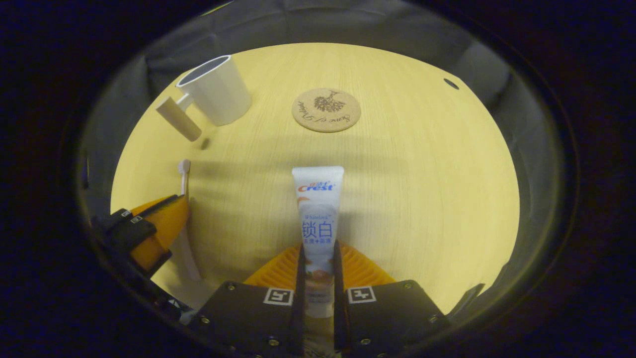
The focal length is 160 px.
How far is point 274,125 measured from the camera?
16.4cm

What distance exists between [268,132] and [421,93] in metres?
0.27

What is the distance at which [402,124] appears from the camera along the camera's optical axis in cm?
16.8

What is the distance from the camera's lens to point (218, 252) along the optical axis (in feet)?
0.41

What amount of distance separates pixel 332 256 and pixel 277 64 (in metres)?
0.34

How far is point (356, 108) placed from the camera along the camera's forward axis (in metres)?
0.17

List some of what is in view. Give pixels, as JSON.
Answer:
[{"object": "toothpaste", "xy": [318, 208]}]

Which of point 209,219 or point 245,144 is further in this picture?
point 245,144

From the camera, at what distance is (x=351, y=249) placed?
0.12 meters

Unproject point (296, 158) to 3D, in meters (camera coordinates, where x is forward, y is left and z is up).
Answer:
(0.152, 0.022, 0.027)

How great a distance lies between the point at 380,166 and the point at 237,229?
6.15 inches

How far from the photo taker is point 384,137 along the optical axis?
160 millimetres

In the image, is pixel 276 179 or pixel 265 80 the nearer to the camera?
pixel 276 179

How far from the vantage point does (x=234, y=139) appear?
0.16 m

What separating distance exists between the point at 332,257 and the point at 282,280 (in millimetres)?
50

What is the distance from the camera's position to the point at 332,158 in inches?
5.99

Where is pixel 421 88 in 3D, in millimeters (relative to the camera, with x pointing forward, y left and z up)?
(200, -190, 199)

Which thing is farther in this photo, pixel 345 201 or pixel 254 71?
pixel 254 71
